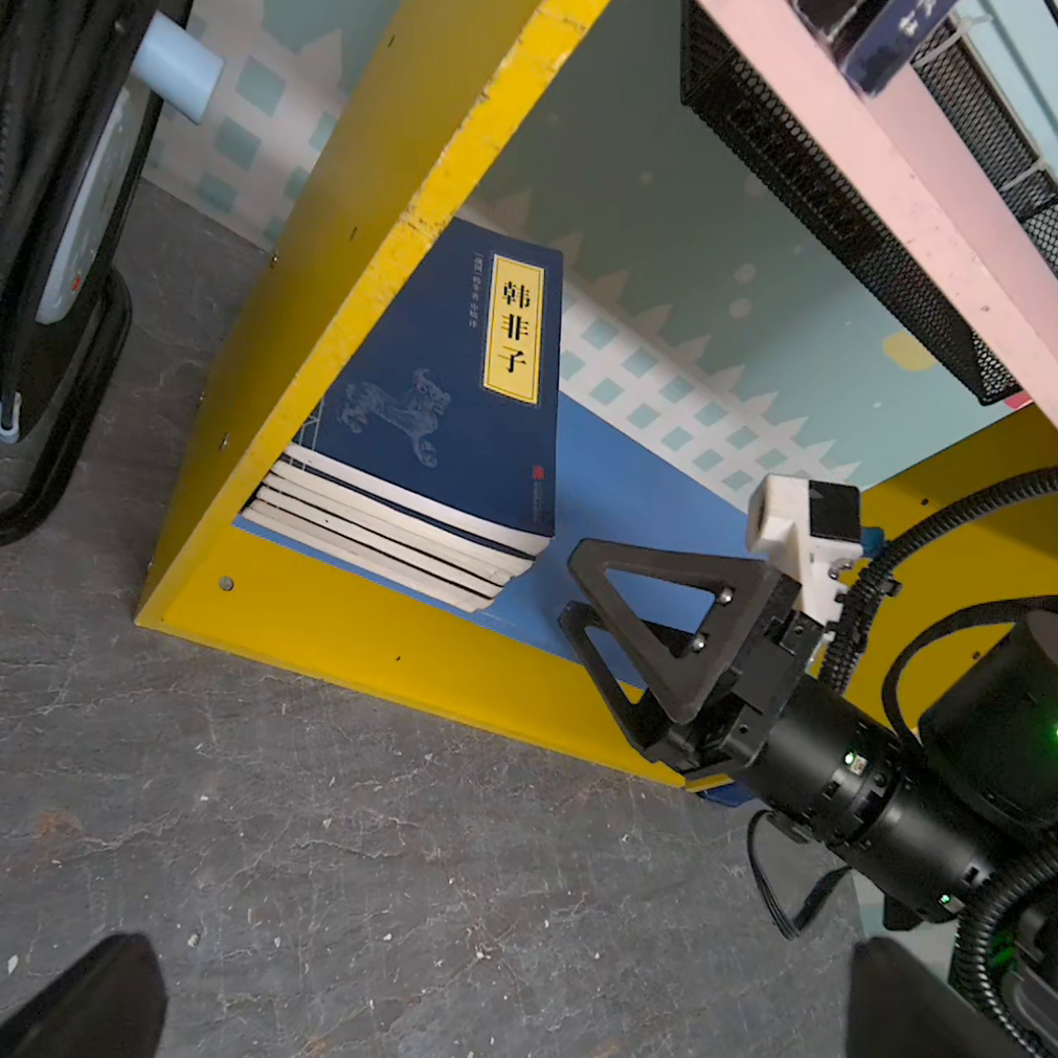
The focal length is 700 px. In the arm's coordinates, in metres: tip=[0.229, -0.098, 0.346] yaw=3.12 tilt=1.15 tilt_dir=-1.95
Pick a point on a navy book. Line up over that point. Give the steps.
Navy book: at (432, 423)
Spot straight below the gripper: (45, 1023)
Gap right in the image ≈ 0.064 m
Gap up in the image ≈ 0.229 m
Image right, in the arm's axes = (cos(yaw), sin(yaw)) = (cos(3.12), sin(3.12)) = (-1.000, 0.022)
Image up, in the arm's axes = (-sin(yaw), cos(yaw)) = (-0.022, -1.000)
Move = gap right × image right + gap up × image up = 0.064 × (-1.000, 0.022) + 0.229 × (-0.022, -1.000) = (-0.069, -0.228) m
Target = tip + move = (0.229, -0.098) + (-0.069, -0.228) = (0.160, -0.326) m
Length of the move = √((-0.069)² + (-0.228)²) = 0.238 m
Lined up before the move (within 0.02 m)? 0.238 ≥ 0.02, so no
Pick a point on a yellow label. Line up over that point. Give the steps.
Yellow label: at (516, 278)
Spot straight below the gripper: (45, 1023)
Gap right in the image ≈ 0.101 m
Gap up in the image ≈ 0.337 m
Image right, in the arm's axes = (cos(yaw), sin(yaw)) = (cos(3.12), sin(3.12)) = (-1.000, 0.022)
Image up, in the arm's axes = (-sin(yaw), cos(yaw)) = (-0.022, -1.000)
Move = gap right × image right + gap up × image up = 0.101 × (-1.000, 0.022) + 0.337 × (-0.022, -1.000) = (-0.108, -0.335) m
Target = tip + move = (0.229, -0.098) + (-0.108, -0.335) = (0.121, -0.433) m
Length of the move = √((-0.108)² + (-0.335)²) = 0.352 m
Lined up before the move (within 0.02 m)? 0.352 ≥ 0.02, so no
